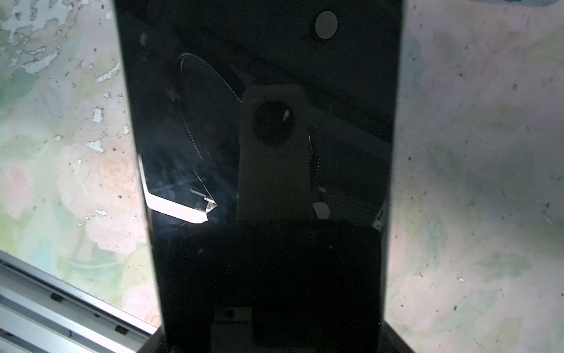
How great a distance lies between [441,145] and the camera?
20.9 centimetres

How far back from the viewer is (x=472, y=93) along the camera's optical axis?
0.21 m

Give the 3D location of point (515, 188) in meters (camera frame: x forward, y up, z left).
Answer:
(0.209, -0.009, -0.185)

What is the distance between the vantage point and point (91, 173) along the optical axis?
215 millimetres

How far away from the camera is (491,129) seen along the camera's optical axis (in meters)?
0.21

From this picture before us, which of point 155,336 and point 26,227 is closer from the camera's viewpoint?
point 155,336

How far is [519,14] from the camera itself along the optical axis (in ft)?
0.67

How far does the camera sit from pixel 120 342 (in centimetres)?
21.9

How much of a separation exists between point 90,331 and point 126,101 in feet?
0.65

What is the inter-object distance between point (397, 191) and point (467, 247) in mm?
72

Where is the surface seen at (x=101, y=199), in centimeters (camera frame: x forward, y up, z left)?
(21.5, -1.9, 16.1)

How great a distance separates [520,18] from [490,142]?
88 mm

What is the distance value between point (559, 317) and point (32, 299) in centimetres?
46.3

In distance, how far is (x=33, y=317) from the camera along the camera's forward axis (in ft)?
0.72

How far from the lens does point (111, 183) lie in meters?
0.21

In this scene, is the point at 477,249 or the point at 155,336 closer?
the point at 155,336
